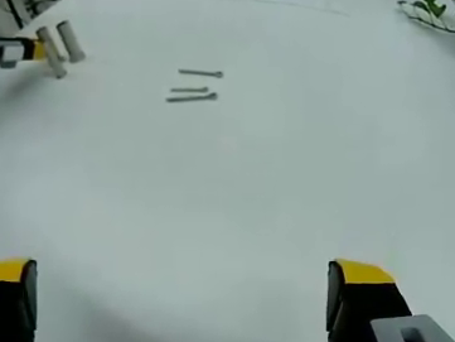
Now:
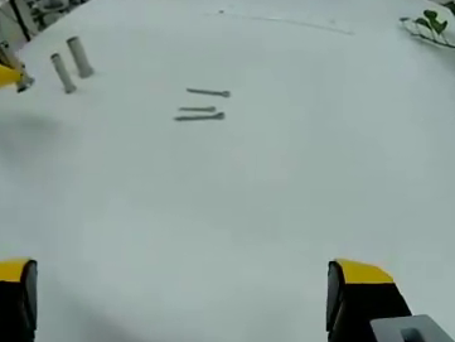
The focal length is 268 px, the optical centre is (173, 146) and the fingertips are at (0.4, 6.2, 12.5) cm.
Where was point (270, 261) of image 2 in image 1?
[265, 252]
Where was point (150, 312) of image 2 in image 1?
[148, 304]
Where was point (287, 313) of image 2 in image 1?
[286, 306]
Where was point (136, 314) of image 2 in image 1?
[135, 307]
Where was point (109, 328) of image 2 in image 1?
[108, 322]
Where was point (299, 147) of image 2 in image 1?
[295, 129]
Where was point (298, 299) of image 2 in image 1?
[295, 292]
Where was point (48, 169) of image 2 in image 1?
[40, 156]
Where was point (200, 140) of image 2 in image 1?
[192, 124]
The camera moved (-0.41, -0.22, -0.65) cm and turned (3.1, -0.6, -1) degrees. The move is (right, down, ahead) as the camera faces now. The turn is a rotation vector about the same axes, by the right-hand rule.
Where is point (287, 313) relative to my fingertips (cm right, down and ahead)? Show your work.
Match in image 1: (286, 306)
Lens distortion: too large to triangulate
Depth ≈ 14.4 cm
Right of the camera ≈ 7.8 cm
Down from the camera ≈ 11.3 cm
Offset = (right, down, depth) - fingertips = (7.8, 11.3, 14.4) - (0.4, 6.2, 12.5) = (7.4, 5.1, 1.9) cm
Would closing now pinch that exact spot? no
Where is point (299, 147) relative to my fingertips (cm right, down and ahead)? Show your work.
Match in image 1: (295, 129)
Lens distortion: too large to triangulate
Depth ≈ 23.5 cm
Right of the camera ≈ 12.0 cm
Down from the camera ≈ 0.0 cm
Offset = (right, down, depth) - fingertips = (12.0, 0.0, 23.5) - (0.4, 6.2, 12.5) = (11.6, -6.2, 11.0) cm
Would closing now pinch that exact spot? no
